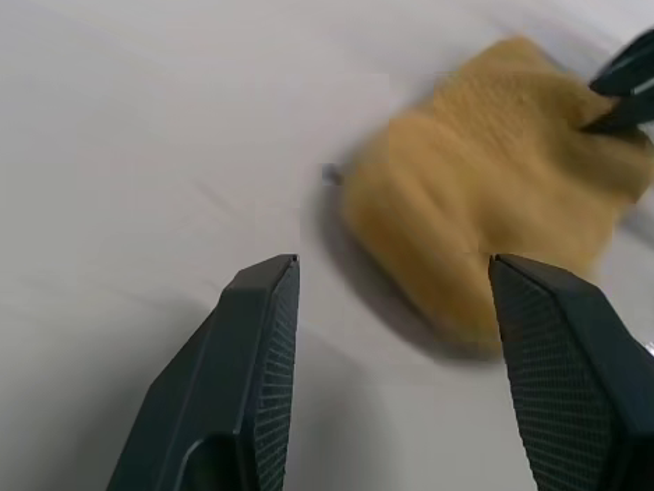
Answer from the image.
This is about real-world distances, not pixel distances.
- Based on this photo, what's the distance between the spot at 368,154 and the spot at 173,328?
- 72 mm
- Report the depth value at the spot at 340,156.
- 160 mm
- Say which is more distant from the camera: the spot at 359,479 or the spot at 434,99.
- The spot at 434,99
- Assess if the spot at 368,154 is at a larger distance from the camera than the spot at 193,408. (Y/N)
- Y
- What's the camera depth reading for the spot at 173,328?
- 108 mm
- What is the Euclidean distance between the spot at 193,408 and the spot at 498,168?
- 135 mm
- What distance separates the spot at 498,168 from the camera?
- 172 mm
